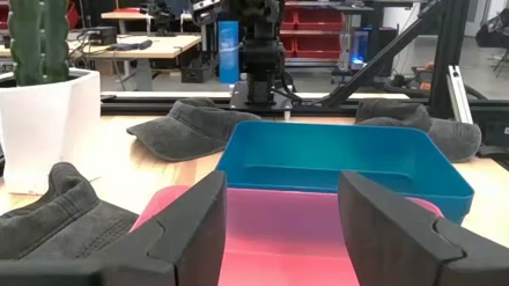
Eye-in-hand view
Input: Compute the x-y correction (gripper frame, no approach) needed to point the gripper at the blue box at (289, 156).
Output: 4 centimeters right and 17 centimeters down
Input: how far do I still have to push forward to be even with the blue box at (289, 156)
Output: 40 centimeters
